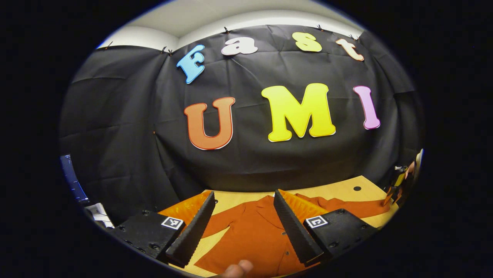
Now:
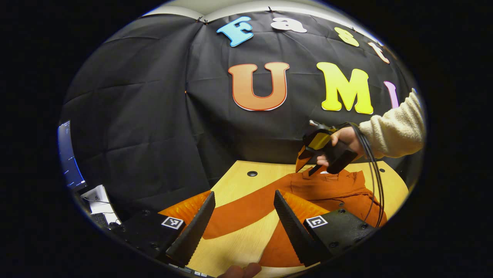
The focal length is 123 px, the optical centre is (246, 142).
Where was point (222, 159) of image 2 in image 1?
[193, 188]
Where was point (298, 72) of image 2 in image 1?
[243, 105]
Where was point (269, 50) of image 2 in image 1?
[217, 84]
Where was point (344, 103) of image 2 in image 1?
[295, 130]
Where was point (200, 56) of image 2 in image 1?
[162, 96]
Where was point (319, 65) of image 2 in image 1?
[264, 92]
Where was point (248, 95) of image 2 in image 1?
[201, 135]
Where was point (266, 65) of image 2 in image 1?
[214, 103]
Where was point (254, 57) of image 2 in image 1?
[205, 93]
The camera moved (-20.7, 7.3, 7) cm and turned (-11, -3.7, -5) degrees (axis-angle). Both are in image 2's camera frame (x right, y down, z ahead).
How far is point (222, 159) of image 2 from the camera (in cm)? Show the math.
Same point in image 1: (193, 188)
Lens distortion: too large to triangulate
Depth by eye ≈ 76.7 cm
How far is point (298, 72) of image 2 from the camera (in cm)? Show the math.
Same point in image 1: (243, 105)
Lens distortion: too large to triangulate
Depth by eye ≈ 47.1 cm
